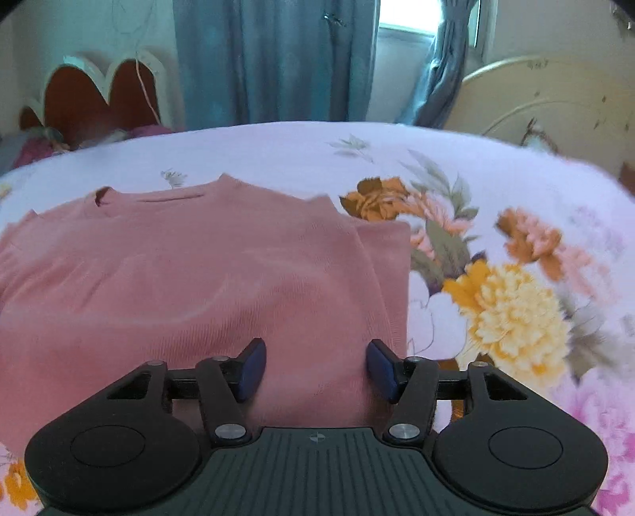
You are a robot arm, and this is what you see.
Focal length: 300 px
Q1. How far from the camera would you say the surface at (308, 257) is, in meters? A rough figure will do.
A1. 0.18 m

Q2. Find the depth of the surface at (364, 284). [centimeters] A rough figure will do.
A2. 18 cm

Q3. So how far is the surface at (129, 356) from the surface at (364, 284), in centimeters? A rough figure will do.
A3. 14 cm

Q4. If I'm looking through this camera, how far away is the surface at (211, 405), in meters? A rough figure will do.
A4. 0.06 m

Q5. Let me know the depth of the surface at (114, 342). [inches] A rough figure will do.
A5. 5 in

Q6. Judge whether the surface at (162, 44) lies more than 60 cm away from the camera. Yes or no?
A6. Yes

